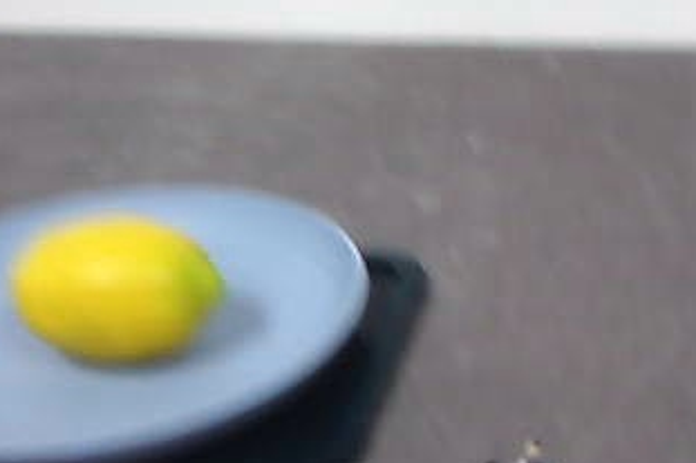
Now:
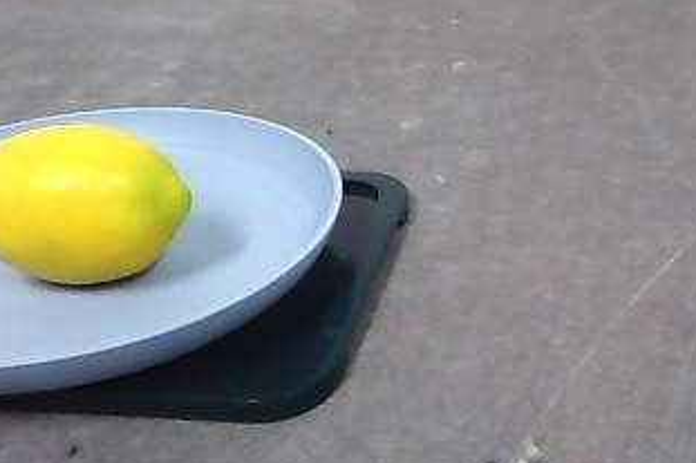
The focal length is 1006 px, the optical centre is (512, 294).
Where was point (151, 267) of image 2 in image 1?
[184, 353]
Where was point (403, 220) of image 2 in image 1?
[421, 302]
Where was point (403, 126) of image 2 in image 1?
[422, 205]
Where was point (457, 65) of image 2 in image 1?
[475, 143]
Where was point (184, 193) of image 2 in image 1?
[218, 283]
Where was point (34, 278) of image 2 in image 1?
[75, 361]
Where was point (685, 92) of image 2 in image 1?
[690, 174]
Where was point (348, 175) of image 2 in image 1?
[369, 256]
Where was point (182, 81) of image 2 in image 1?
[212, 156]
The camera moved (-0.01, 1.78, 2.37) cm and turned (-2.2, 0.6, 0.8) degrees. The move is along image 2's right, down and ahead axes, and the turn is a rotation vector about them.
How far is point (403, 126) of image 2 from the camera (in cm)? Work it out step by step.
Match in image 1: (422, 205)
Lens distortion: small
With the camera's turn undone = (422, 205) rotated by (2.2, -0.6, -0.8) degrees = (409, 167)
Parallax in y = 167 - 126 = 41 px
Pixels from centre = 167 - 294 = -127 px
Depth = (focal length × move down - pixels from centre × move ahead) / parallax = (1006 × 1.78 - (-127) × 2.37) / 41 = (1790.68 - (-300.99)) / 41 = 2091.67 / 41 = 51.0 cm
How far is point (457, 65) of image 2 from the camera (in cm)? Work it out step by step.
Match in image 1: (475, 143)
Lens distortion: small
With the camera's turn undone = (475, 143) rotated by (2.2, -0.6, -0.8) degrees = (462, 104)
Parallax in y = 104 - 65 = 39 px
Pixels from centre = 104 - 294 = -190 px
Depth = (focal length × move down - pixels from centre × move ahead) / parallax = (1006 × 1.78 - (-190) × 2.37) / 39 = (1790.68 - (-450.3)) / 39 = 2240.98 / 39 = 57.5 cm
